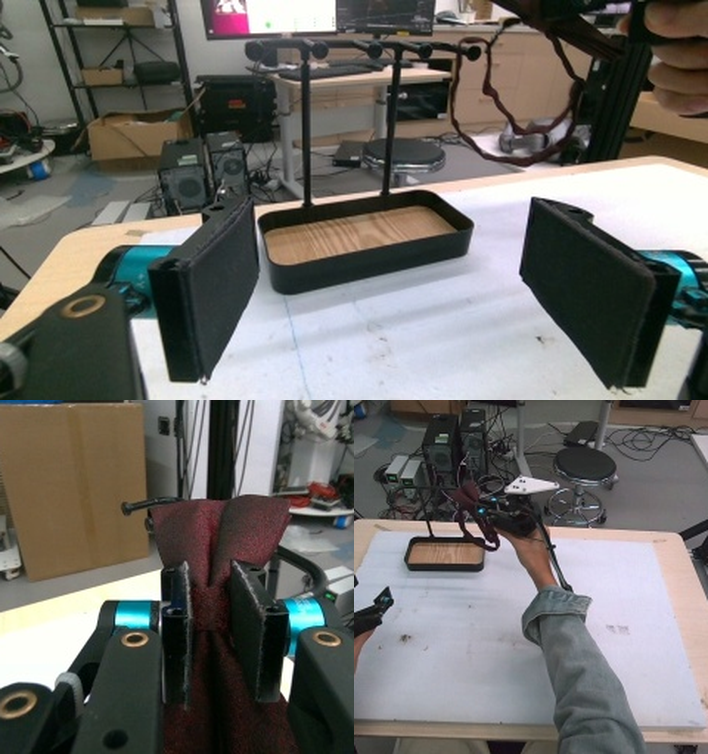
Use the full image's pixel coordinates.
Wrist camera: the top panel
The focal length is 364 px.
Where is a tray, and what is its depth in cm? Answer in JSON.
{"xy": [368, 257], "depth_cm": 32.3}
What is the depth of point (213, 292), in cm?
7.6
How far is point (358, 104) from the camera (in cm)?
206.7
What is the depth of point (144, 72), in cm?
257.1
